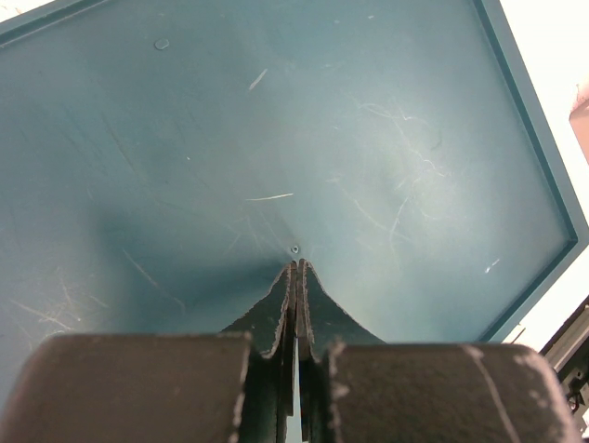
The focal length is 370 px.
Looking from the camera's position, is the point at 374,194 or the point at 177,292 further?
the point at 374,194

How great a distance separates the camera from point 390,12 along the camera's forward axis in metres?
0.164

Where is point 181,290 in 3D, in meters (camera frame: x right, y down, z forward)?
(-0.041, 0.025, 0.134)

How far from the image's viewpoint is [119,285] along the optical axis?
0.126 m

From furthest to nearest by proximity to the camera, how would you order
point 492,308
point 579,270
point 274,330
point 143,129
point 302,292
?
1. point 579,270
2. point 492,308
3. point 143,129
4. point 302,292
5. point 274,330

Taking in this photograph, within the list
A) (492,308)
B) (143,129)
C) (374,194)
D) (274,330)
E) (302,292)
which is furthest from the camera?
(492,308)

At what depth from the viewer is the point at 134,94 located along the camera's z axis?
12.6cm

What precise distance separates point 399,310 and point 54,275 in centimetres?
14.1

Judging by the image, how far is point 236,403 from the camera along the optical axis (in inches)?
1.29

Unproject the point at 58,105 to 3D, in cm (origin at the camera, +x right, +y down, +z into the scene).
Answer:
(-7.6, -3.7, 11.8)

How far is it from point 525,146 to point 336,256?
133mm

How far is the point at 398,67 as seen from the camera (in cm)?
16.7

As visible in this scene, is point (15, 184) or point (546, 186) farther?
point (546, 186)

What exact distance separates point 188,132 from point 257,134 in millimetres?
26

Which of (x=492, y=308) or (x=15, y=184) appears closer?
(x=15, y=184)

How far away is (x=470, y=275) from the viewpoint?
189 millimetres

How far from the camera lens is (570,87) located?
37.2 cm

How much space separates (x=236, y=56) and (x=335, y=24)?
47 mm

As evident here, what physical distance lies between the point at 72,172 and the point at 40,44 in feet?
0.134

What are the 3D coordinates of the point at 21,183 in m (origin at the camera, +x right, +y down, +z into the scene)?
(-0.085, -0.012, 0.114)

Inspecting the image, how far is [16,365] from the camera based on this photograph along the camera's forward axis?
0.379ft

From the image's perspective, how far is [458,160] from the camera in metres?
0.183
